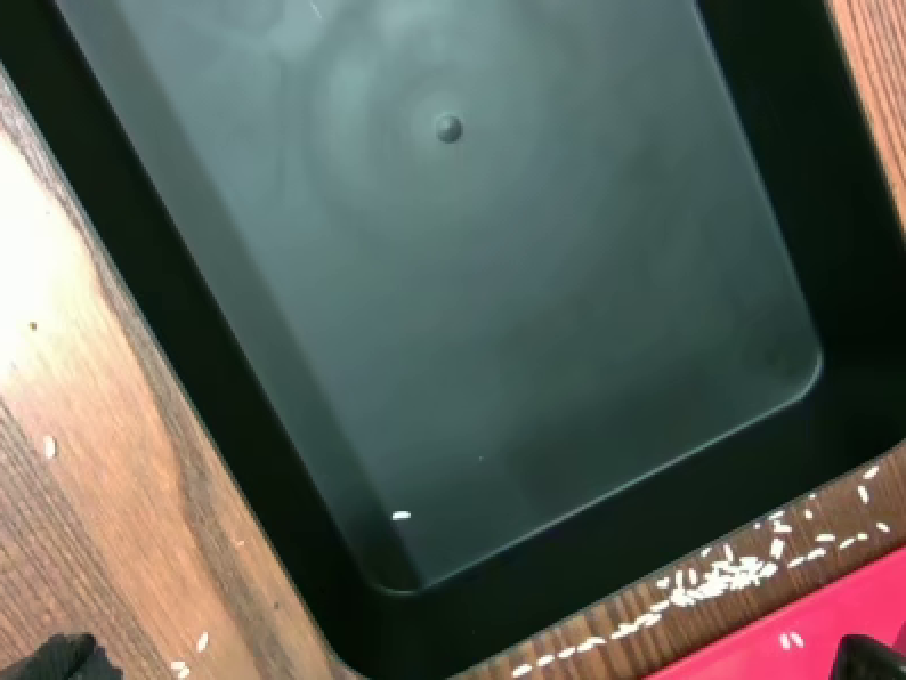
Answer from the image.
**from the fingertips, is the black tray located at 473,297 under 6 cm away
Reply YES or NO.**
NO.

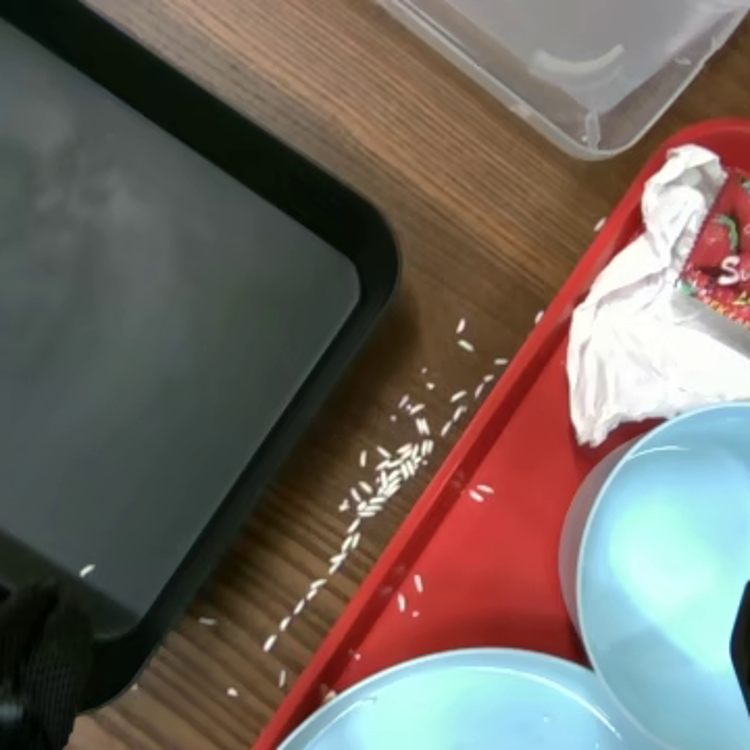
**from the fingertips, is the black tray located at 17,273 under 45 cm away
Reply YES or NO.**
YES.

